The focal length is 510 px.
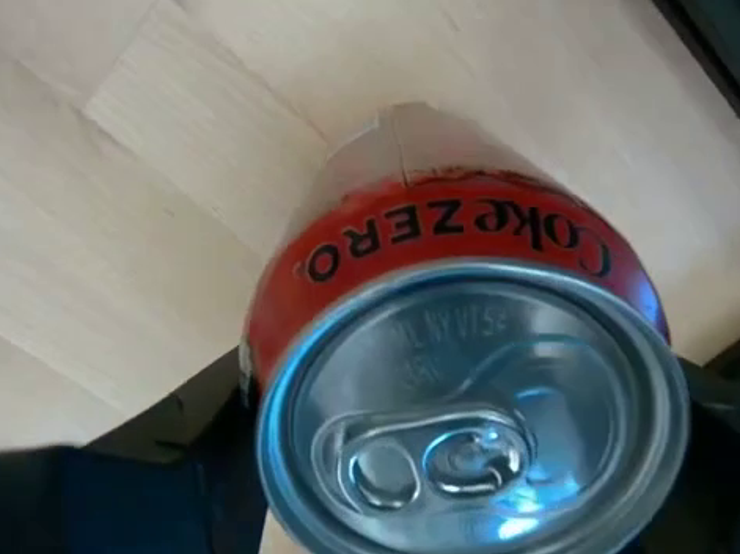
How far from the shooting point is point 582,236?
66mm

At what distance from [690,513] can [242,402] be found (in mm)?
64

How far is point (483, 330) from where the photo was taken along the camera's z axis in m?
0.064

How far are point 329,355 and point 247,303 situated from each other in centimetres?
13.4

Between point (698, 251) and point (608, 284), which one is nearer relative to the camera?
point (608, 284)

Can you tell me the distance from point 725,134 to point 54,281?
0.241 m

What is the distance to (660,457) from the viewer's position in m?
0.069

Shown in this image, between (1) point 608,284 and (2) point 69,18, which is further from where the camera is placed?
(2) point 69,18

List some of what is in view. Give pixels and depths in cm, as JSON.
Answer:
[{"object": "Coke Zero can", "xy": [459, 388], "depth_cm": 6.6}]

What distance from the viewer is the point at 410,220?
2.61 inches

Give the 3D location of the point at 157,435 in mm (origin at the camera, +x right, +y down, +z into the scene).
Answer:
(-26, 20, 64)

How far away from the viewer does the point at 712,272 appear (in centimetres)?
18.6

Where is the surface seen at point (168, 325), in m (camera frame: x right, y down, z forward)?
(-0.076, 0.019, 0.197)

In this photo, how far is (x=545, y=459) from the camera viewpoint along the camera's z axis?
0.225ft

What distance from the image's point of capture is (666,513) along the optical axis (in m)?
0.073

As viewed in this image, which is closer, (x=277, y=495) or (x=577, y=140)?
(x=277, y=495)

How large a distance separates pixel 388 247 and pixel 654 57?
14.4 cm

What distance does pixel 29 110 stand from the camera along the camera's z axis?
6.56 inches
